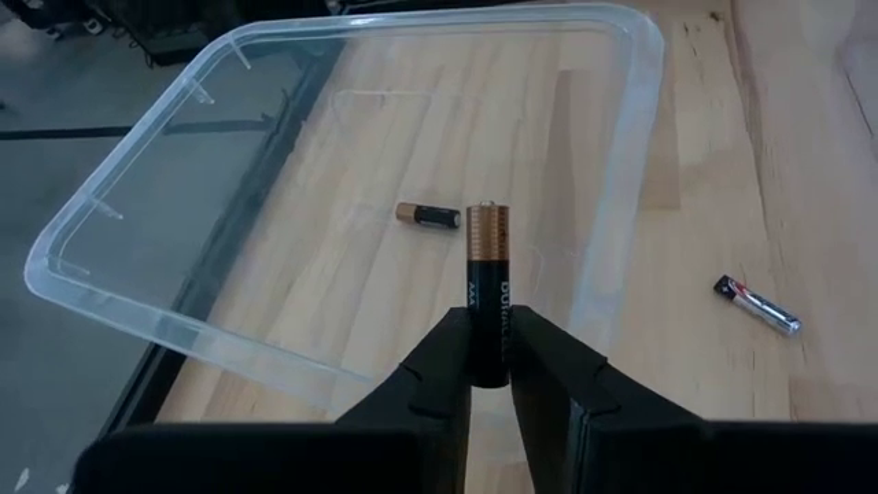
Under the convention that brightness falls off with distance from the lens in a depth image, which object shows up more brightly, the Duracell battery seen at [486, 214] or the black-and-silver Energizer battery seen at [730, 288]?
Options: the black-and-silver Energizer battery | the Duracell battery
the Duracell battery
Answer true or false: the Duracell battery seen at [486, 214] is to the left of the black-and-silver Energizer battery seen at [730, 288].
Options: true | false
true
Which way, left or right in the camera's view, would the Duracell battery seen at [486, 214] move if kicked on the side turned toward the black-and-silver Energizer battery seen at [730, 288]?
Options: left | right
left
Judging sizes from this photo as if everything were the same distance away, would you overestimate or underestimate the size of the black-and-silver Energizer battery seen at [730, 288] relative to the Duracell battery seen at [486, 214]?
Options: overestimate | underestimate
underestimate
